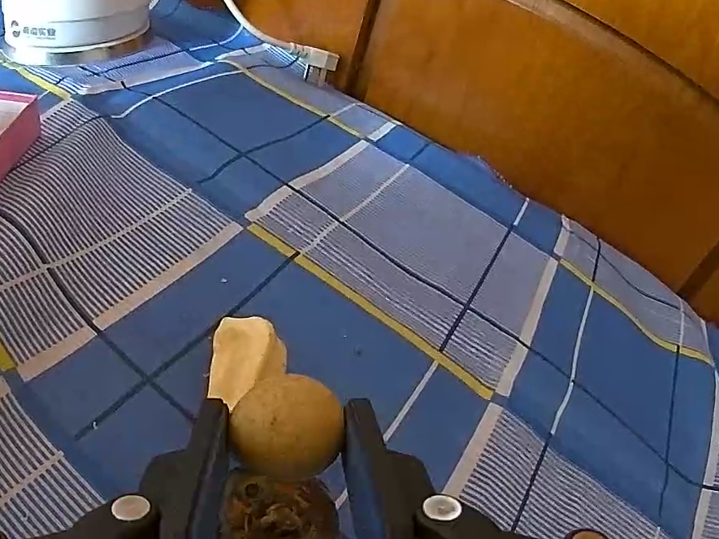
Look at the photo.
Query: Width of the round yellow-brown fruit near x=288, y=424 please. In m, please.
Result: 0.026 m
